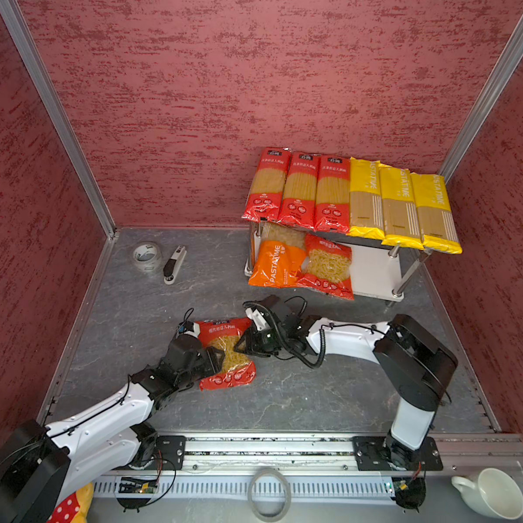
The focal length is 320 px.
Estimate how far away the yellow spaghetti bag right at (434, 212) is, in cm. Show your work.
Edge pixels: (419, 214), (450, 209)
True size ≈ 8.0 cm
Size in the image = √((450 - 419)² + (214 - 209)²) = 31 px
Distance from the camera = focal length · true size / size in the image = 320 · 8.0 / 31 = 82.6 cm
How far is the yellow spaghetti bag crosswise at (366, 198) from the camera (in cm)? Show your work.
Edge pixels: (350, 197), (382, 198)
True size ≈ 7.8 cm
Size in the image = √((382 - 350)² + (198 - 197)²) = 32 px
Distance from the camera = focal length · true size / size in the image = 320 · 7.8 / 32 = 78.0 cm
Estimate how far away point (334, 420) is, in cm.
80.9
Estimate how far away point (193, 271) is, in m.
1.11
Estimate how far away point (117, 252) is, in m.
1.17
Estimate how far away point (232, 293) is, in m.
1.06
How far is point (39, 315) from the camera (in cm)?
85.3
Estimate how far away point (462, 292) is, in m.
0.99
